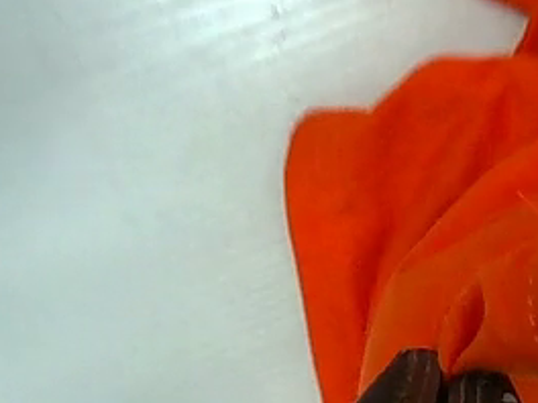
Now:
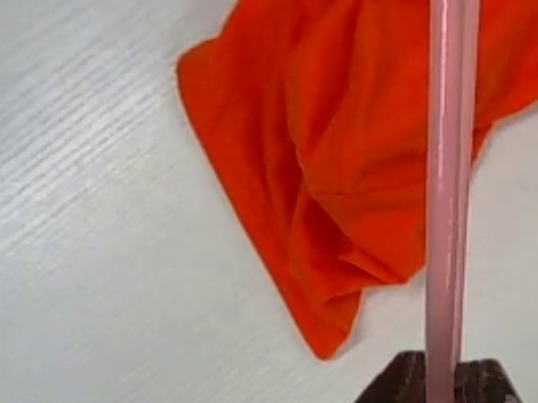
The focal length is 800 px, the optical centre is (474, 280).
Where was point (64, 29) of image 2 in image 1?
[160, 21]
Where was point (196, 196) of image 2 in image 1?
[268, 309]
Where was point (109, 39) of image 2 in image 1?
[216, 54]
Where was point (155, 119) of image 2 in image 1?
[246, 186]
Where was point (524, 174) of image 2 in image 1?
out of view
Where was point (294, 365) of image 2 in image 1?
out of view
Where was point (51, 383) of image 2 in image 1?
out of view
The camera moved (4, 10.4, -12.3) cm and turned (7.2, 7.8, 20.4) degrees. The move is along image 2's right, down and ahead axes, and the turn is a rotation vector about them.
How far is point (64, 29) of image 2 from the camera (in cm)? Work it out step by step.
In image 1: (160, 21)
Lens distortion: too large to triangulate
Depth ≈ 34.6 cm
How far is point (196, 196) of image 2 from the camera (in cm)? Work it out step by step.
In image 1: (268, 309)
Lens distortion: small
With the camera's turn undone = (268, 309) rotated by (-7.2, -7.8, -20.4) degrees = (187, 507)
Shift in y = 507 - 196 = 311 px
Pixels from centre = 507 - 280 = 227 px
Depth = (focal length × move down - pixels from centre × move ahead) / shift = (800 × 10.4 - 227 × (-12.3)) / 311 = (8320 - (-2792.1)) / 311 = 11112.1 / 311 = 35.7 cm
